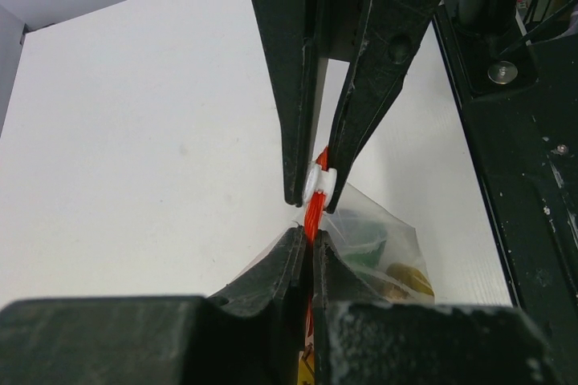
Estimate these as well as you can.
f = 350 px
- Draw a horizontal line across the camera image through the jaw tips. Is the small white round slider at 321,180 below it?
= no
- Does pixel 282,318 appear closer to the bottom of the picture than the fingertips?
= yes
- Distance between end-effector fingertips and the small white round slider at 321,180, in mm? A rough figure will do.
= 24
